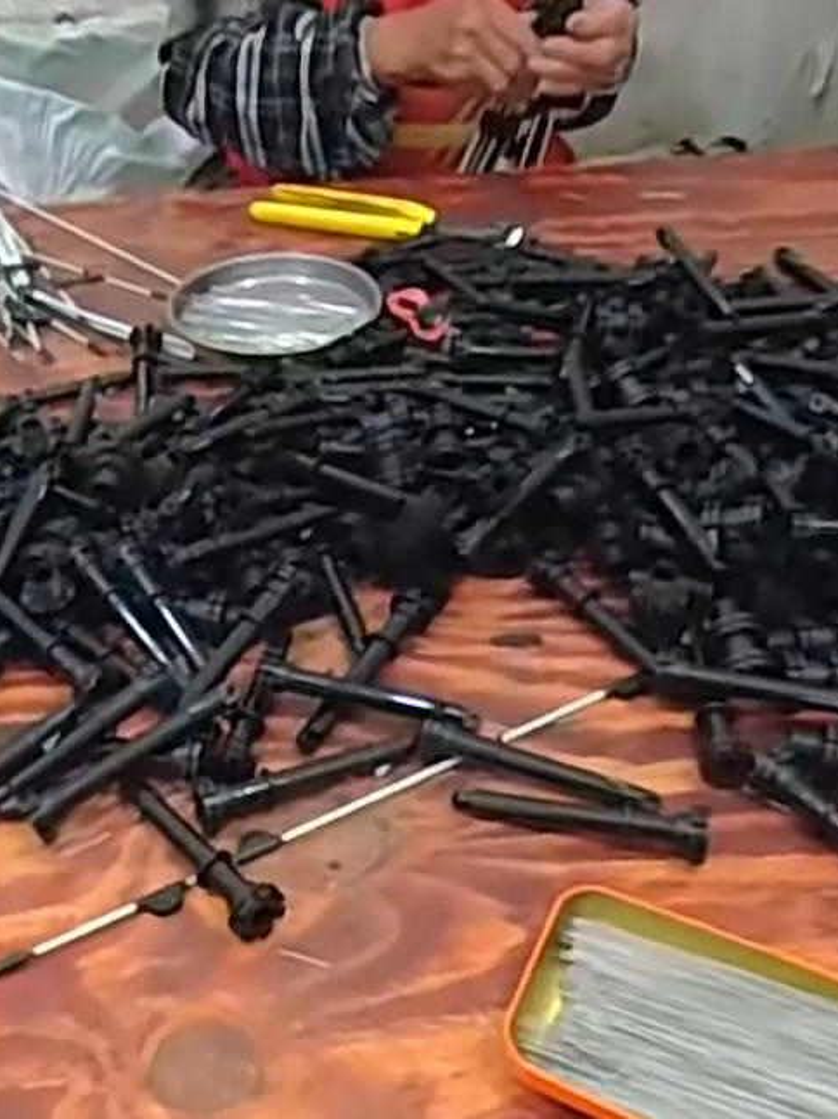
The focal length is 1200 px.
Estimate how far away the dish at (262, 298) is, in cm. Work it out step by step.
Endpoints: (168, 303), (383, 303)
Physical span: about 13.9 cm
Apparent span = 383 - 168 = 215 px
Depth = focal length * physical span / apparent span = 1200 * 13.9 / 215 = 77.6 cm
